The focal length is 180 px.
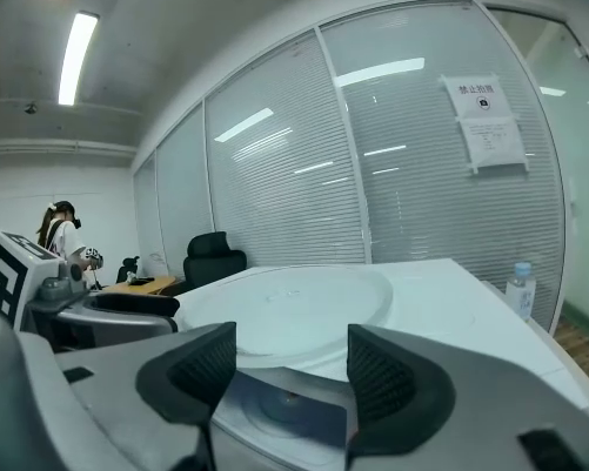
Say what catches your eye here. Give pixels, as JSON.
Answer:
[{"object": "plate", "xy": [295, 303]}]

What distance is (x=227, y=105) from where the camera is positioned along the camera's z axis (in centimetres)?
110.5

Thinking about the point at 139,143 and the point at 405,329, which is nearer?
the point at 405,329

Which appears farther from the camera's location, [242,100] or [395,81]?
[242,100]

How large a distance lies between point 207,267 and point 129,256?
2226 millimetres

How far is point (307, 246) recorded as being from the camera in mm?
954

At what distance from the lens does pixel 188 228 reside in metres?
1.46

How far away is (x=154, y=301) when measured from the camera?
0.16m

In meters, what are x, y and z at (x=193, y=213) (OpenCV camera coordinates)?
(-0.875, -0.193, 1.400)

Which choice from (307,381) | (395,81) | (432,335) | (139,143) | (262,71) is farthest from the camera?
(139,143)

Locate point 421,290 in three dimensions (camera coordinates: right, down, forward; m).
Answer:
(0.157, 0.069, 0.188)

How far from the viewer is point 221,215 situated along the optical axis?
1.23 meters

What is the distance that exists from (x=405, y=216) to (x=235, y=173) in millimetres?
1037

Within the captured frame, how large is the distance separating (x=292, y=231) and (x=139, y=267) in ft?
9.15

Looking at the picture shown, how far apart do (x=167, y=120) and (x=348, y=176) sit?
208.8 cm

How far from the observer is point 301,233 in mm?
961

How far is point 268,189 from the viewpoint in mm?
1023

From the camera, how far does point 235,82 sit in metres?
1.05
